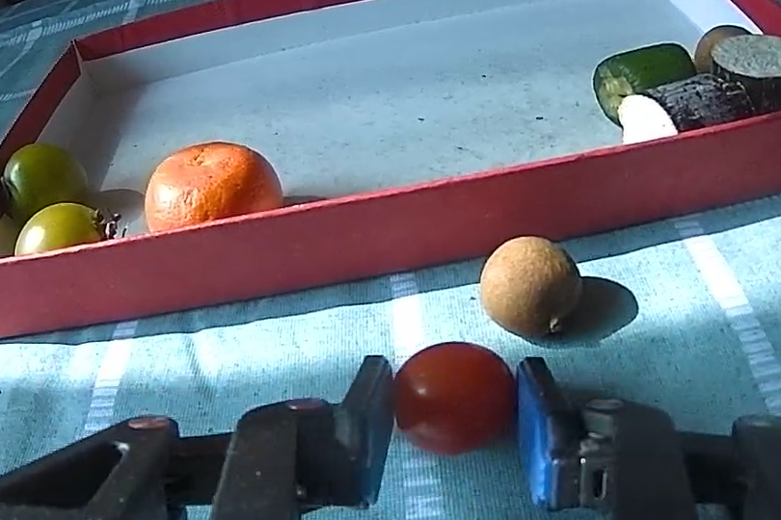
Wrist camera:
**Question:** If this image were mirrored left-to-right, would the round orange mandarin located at (214, 186) then be to the left or right of the green chunk?
**Answer:** Right.

**Question:** If the image were rotated 90 degrees clockwise, would the round orange mandarin located at (214, 186) be below or above the round tan longan-like fruit located at (531, 285)?
**Answer:** Above.

**Question:** After rotating the image 180 degrees, would the round orange mandarin located at (214, 186) be shown lower than the green chunk?
**Answer:** No.

**Question:** Suppose someone exchanges the positions of the small red cherry tomato located at (452, 395) and the green chunk; where would the small red cherry tomato located at (452, 395) sit relative to the green chunk in the photo, left or right?
**Answer:** Right.

**Question:** Is the strip of image to the left of the round tan longan-like fruit located at (531, 285) wider than the strip to its right?
**Answer:** Yes.

